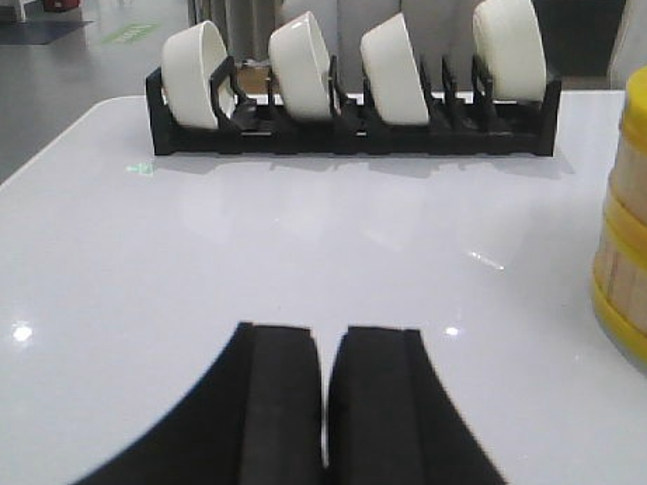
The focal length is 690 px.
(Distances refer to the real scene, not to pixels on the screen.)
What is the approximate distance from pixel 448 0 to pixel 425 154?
85.5cm

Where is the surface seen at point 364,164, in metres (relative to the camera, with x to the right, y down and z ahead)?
(0.040, -0.077, 0.673)

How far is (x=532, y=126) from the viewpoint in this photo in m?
0.68

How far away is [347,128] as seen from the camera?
0.69m

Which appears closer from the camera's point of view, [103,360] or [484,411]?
[484,411]

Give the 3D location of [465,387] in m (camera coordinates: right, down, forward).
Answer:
(0.077, 0.079, 0.379)

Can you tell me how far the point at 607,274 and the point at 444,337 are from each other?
107 mm

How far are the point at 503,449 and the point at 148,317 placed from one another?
0.764ft

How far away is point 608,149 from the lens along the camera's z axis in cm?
69.7

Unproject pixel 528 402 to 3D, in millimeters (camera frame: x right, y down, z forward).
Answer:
(108, 85, 368)

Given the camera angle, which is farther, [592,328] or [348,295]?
[348,295]

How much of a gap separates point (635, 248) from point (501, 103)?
0.36 metres

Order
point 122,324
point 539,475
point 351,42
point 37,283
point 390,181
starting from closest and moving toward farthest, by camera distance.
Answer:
1. point 539,475
2. point 122,324
3. point 37,283
4. point 390,181
5. point 351,42

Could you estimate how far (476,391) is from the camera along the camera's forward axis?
0.38m

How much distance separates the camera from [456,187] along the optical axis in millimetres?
621

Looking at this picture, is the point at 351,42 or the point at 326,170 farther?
the point at 351,42

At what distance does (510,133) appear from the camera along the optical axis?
673 mm

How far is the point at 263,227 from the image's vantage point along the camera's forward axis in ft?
1.82

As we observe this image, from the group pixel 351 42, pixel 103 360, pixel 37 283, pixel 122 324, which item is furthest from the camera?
pixel 351 42

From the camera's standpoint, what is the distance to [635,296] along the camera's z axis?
1.279 feet

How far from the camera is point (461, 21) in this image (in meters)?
1.41

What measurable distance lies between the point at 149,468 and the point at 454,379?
1.069 ft

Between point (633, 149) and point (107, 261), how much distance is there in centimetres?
36.3
